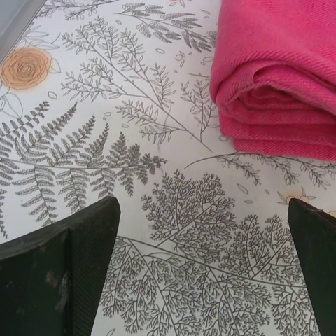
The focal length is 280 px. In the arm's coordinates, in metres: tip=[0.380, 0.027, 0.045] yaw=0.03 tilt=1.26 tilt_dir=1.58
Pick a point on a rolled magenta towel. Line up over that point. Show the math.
Rolled magenta towel: at (322, 77)
Spot straight below the gripper: (200, 215)
Offset right in the picture ≈ 0.054 m
Offset up in the picture ≈ 0.048 m
Picture right, in the arm's axes = (cos(yaw), sin(yaw)) = (cos(0.03), sin(0.03)) = (1.000, 0.030)
Picture up, in the arm's axes = (-sin(yaw), cos(yaw)) = (-0.030, 1.000)
Move = offset right × picture right + offset up × picture up = 0.054 × (1.000, 0.030) + 0.048 × (-0.030, 1.000) = (0.053, 0.050) m
Target = tip + move = (0.380, 0.027) + (0.053, 0.050) = (0.433, 0.077) m
Distance to move = √(0.053² + 0.050²) = 0.073 m
Lined up before the move (within 0.02 m)? 0.073 ≥ 0.02, so no
